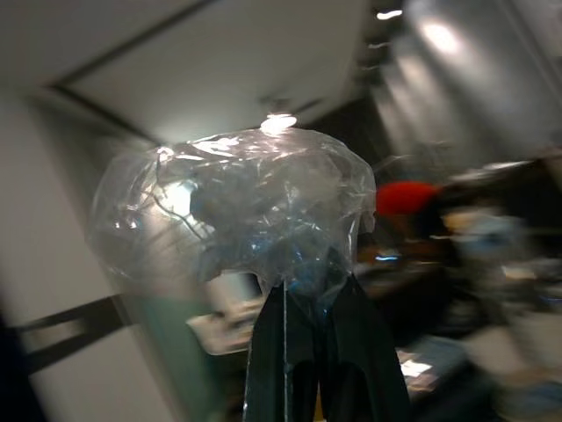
Operator: Of the surface at <175, 175> and the surface at <331, 245>, which lies nearer to the camera? Answer in a sentence.
Robot: Of the surface at <175, 175> and the surface at <331, 245>, the lower depth value goes to the surface at <331, 245>.
Operator: Nearer to camera: the surface at <292, 237>, or the surface at <171, 180>? Answer in a sentence.
Robot: Between the surface at <292, 237> and the surface at <171, 180>, the one closer to the camera is the surface at <292, 237>.
Operator: Say which is nearer to the lens: the surface at <168, 223> or the surface at <290, 353>. Answer in a sentence.
Robot: Between the surface at <168, 223> and the surface at <290, 353>, the one more in the foreground is the surface at <290, 353>.
Operator: What is the Euclidean distance between the surface at <290, 353> and the surface at <331, 245>? Round it. Answer in a sentence.
Robot: The Euclidean distance from the surface at <290, 353> to the surface at <331, 245> measures 3 cm.
Operator: Between the surface at <171, 180> and the surface at <325, 352>, how far is it? Round it. Answer in a sentence.
Robot: Measured point to point, the surface at <325, 352> and the surface at <171, 180> are 7 cm apart.
